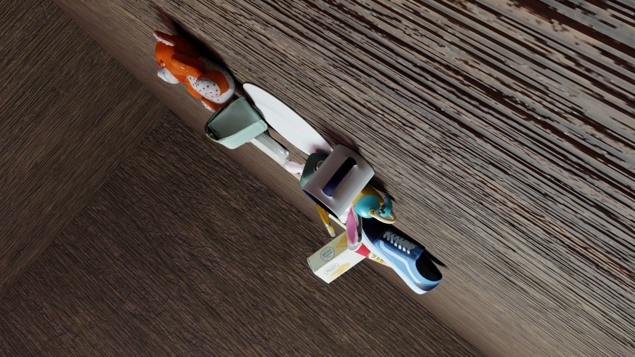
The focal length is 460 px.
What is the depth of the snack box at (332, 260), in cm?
131.6
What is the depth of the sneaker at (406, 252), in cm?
107.2
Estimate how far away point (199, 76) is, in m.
0.828
